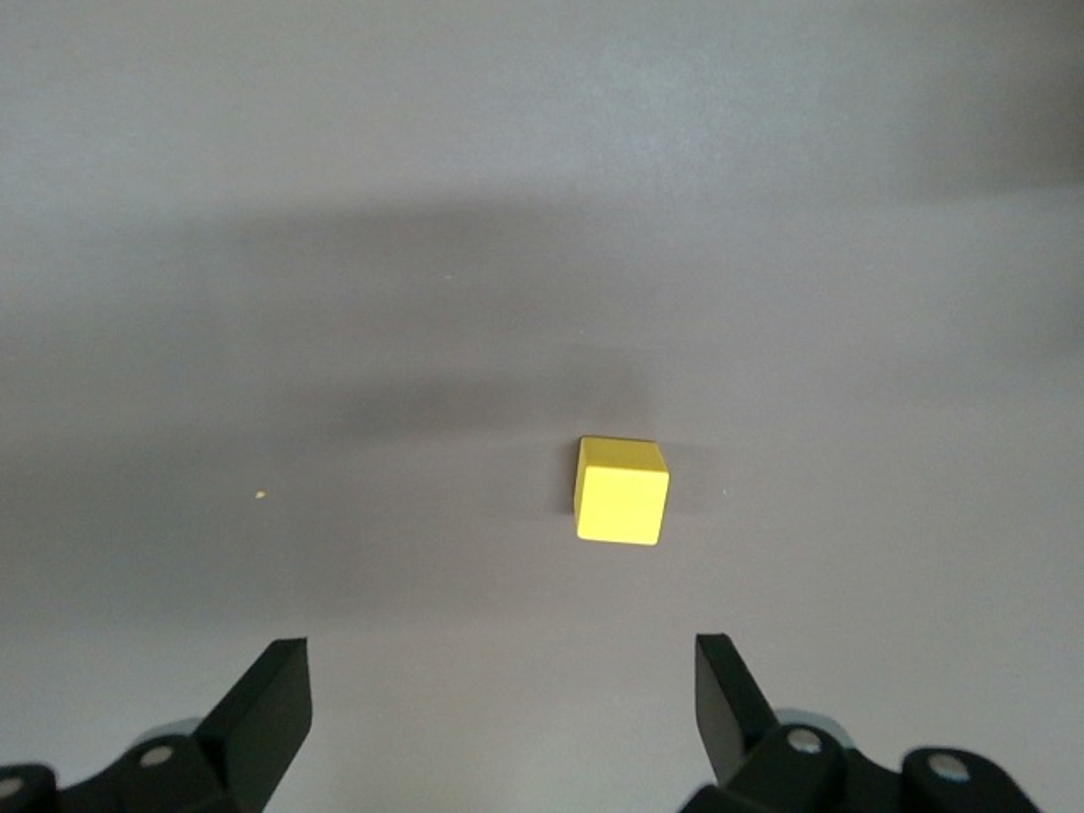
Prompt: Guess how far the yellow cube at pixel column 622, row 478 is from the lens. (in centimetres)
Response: 38.2 cm

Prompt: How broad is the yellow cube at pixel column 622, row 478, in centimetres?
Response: 5.2 cm

